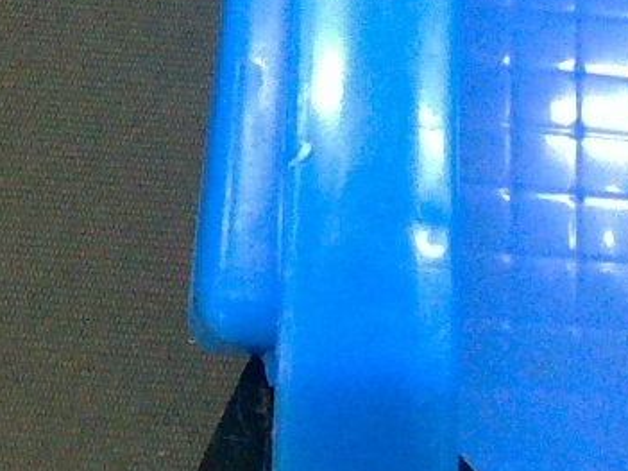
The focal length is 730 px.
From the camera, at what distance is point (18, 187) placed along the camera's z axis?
21.7 centimetres

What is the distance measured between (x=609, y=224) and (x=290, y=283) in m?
0.194

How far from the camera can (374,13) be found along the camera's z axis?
0.223ft

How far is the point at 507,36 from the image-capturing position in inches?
9.48

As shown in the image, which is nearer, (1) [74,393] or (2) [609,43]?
(1) [74,393]

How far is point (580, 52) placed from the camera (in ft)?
0.800

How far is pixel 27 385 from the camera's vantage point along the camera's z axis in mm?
208

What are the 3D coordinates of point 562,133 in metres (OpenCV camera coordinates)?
(0.078, -0.033, 0.238)

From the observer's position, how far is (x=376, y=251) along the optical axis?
0.217ft

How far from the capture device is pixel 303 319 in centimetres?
6.6

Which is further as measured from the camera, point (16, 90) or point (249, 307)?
point (16, 90)

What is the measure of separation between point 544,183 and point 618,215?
2.5 centimetres

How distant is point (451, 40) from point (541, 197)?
0.568 ft

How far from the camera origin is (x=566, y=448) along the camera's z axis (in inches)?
8.74

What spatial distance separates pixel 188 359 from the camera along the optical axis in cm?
21.7

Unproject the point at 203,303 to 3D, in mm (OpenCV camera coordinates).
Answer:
(-12, 7, 74)

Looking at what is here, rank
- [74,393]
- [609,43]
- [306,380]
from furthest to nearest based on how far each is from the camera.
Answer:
[609,43] > [74,393] > [306,380]

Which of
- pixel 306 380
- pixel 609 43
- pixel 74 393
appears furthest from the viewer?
pixel 609 43

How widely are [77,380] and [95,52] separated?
0.104 m

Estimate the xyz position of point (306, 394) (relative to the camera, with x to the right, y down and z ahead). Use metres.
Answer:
(-0.001, 0.014, 0.066)

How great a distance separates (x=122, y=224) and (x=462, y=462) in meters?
0.168

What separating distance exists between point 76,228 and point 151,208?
0.078 ft

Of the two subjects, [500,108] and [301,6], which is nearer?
[301,6]
